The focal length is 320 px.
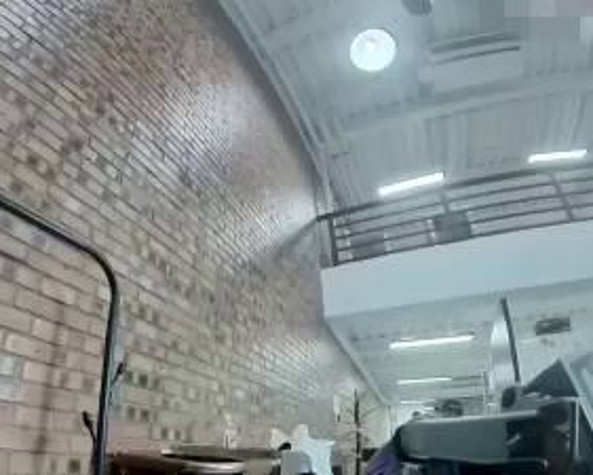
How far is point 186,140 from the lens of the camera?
5.886ft

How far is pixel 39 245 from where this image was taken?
735 mm

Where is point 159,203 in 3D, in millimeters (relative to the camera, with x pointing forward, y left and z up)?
(1367, 587, 174)

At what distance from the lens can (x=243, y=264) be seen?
2035 millimetres

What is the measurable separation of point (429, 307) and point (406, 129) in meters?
3.31

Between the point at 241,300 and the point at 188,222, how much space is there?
1.939 feet

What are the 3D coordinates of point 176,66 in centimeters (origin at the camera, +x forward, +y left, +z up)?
(197.5, 68.2, 112.8)

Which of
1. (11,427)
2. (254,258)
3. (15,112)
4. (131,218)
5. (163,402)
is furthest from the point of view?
(254,258)

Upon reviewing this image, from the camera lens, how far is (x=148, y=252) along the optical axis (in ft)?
3.91

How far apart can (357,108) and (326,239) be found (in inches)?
98.78

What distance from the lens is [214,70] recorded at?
101.84 inches

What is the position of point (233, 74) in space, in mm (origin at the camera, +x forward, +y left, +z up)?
(3054, 514, 1549)

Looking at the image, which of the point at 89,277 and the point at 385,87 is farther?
the point at 385,87

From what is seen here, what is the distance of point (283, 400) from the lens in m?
2.12

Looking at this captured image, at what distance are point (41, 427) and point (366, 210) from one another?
4784mm

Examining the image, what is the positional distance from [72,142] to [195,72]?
4.819ft

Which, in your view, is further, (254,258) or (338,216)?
(338,216)

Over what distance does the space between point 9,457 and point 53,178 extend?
84.9 centimetres

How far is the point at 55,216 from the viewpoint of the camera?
2.709ft

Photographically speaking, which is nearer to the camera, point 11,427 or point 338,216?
point 11,427

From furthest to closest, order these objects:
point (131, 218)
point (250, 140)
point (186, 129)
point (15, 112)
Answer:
1. point (250, 140)
2. point (186, 129)
3. point (131, 218)
4. point (15, 112)

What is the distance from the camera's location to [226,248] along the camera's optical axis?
1868mm

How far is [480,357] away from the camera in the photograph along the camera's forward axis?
488.0cm
